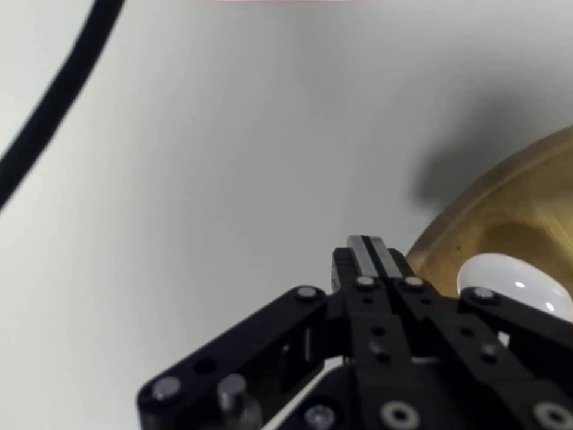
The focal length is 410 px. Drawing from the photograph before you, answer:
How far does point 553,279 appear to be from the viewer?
18.5cm

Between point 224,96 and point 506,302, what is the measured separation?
183mm

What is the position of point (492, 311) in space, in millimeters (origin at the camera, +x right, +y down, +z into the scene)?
(56, 26, 112)

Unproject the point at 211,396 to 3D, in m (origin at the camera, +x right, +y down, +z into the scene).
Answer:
(-0.015, 0.037, 0.084)

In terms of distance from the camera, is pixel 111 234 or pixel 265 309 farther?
pixel 111 234

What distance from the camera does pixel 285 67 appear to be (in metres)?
0.231

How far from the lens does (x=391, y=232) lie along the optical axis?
0.206 meters

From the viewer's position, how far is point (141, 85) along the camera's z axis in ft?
0.831

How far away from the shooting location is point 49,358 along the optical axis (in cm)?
24.8

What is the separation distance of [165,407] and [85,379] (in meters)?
0.195

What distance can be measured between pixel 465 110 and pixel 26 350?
0.289 metres

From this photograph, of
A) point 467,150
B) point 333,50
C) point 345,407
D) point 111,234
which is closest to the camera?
point 345,407

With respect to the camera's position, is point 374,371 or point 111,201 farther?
point 111,201

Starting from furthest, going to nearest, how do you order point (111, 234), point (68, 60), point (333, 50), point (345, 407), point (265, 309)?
point (68, 60), point (111, 234), point (333, 50), point (265, 309), point (345, 407)

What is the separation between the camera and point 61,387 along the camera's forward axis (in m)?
0.243

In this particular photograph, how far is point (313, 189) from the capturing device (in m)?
0.219

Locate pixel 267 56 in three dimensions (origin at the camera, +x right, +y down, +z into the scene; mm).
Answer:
(-11, -91, 234)

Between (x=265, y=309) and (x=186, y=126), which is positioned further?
(x=186, y=126)

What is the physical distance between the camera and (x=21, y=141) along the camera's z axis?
0.890 feet

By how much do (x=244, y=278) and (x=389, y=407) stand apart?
157 millimetres

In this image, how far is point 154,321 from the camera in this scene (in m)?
0.233

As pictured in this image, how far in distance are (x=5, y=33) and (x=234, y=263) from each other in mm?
235

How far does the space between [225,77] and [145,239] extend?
0.107 metres
